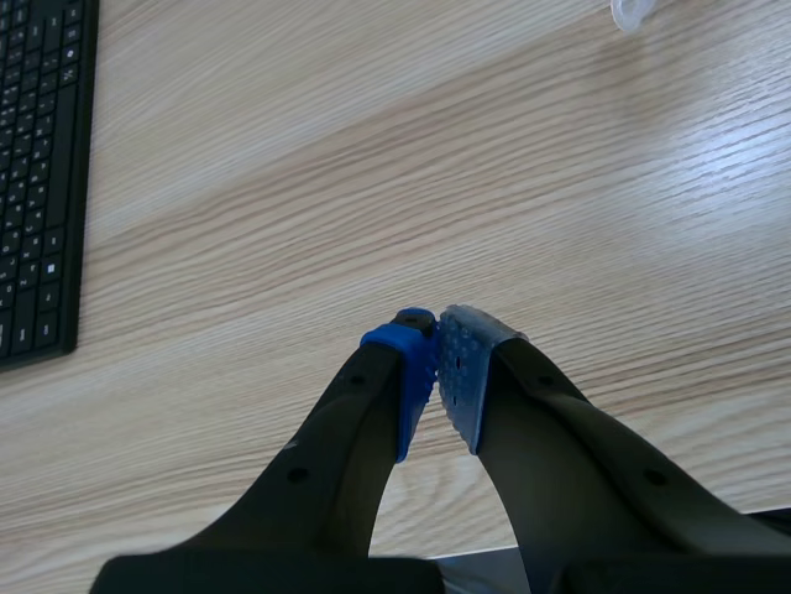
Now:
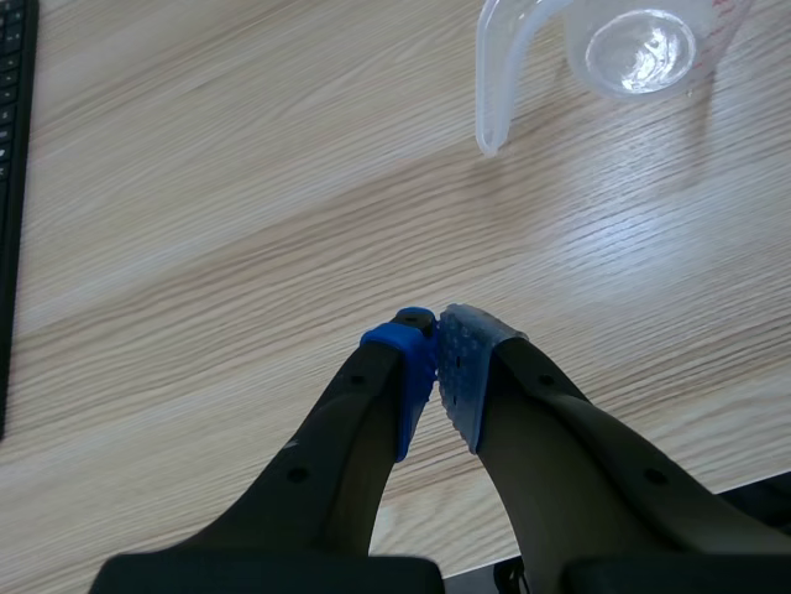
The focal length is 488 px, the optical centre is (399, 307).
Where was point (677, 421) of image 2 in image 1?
out of view
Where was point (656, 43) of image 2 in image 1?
out of view
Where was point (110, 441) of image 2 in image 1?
[176, 357]
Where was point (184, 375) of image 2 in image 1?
[251, 293]
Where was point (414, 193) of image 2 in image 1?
[523, 85]
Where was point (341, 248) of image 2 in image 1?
[430, 152]
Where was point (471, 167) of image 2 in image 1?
[599, 50]
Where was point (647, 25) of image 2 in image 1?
out of view
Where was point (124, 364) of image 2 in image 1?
[189, 278]
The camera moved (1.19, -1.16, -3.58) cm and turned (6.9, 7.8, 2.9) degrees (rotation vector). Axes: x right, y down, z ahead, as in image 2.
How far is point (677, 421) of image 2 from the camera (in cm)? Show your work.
Match in image 1: out of view, so can't triangulate
Estimated depth ≈ 19.6 cm
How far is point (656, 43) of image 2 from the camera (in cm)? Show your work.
Match in image 1: out of view, so can't triangulate
Estimated depth ≈ 25.3 cm
